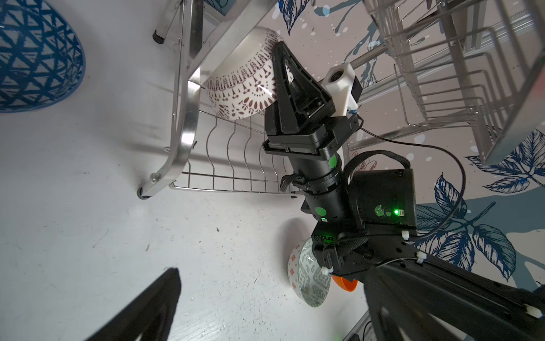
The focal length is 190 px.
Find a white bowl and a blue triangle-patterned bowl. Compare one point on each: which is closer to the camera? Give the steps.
White bowl: pixel (309, 283), depth: about 41.4 cm
Blue triangle-patterned bowl: pixel (50, 53), depth: about 19.4 cm
Depths: 19.4 < 41.4
Closer to the camera: blue triangle-patterned bowl
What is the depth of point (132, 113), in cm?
25.5
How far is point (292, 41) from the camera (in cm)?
54.9
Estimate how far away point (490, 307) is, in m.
0.195
